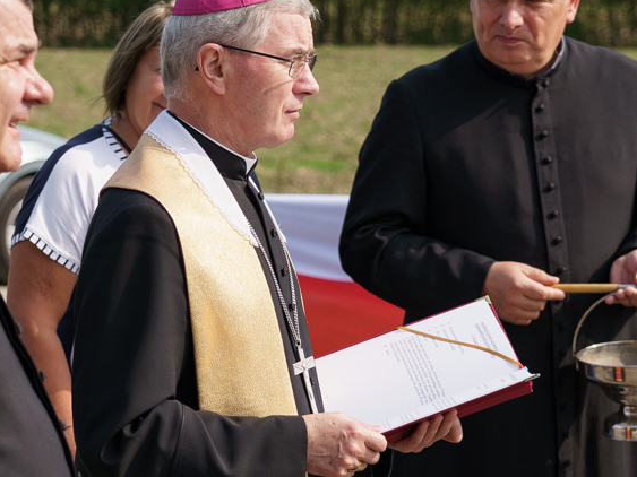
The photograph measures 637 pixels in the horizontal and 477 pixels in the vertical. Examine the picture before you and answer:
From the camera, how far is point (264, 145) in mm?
2342

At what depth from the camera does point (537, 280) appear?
3.05m

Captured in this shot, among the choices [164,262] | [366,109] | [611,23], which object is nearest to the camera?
[164,262]

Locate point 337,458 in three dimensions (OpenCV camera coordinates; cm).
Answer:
(4, 42, 207)

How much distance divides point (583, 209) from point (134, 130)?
55.0 inches

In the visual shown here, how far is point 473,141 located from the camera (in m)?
3.36

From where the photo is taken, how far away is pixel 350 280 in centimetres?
537

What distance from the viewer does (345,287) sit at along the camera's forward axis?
5401 millimetres

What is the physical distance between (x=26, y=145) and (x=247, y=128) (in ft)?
22.4

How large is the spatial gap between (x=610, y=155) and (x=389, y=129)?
68 centimetres

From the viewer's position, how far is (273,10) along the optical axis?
2.26 m

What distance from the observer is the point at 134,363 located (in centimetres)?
195

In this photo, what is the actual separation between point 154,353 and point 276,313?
0.34 metres

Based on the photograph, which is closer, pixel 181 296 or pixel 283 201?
pixel 181 296

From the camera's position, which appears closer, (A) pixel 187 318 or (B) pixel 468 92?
(A) pixel 187 318

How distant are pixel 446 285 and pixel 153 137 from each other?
120 centimetres

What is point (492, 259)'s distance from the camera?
3.21 meters

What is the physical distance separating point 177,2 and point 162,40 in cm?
10

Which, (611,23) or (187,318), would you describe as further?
(611,23)

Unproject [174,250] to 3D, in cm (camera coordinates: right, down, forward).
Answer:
(-28, 2, 203)

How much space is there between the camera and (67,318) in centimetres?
295

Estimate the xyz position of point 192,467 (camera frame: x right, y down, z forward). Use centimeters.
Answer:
(-23, 42, 195)

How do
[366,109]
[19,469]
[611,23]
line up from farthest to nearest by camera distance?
[611,23], [366,109], [19,469]
